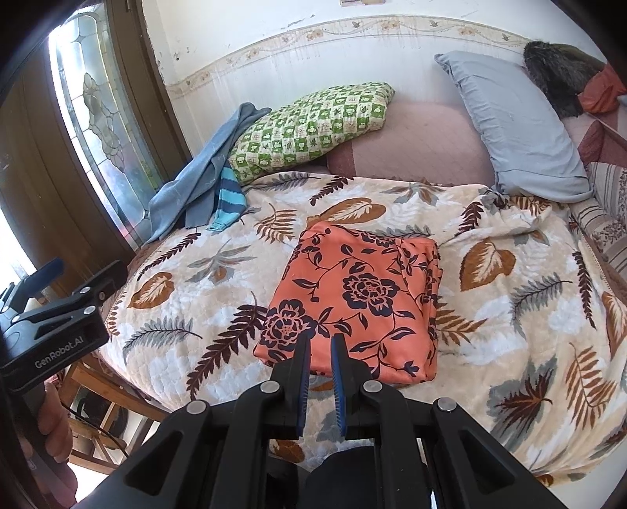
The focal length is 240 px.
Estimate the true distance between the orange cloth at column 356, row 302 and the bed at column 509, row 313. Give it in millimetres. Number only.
231
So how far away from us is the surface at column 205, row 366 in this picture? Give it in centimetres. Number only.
33.2
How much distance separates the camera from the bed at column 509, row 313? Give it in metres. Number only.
0.262
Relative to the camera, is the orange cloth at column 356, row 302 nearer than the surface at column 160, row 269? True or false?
True
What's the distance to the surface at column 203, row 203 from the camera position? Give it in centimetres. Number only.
66.4
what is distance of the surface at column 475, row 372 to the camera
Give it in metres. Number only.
0.246
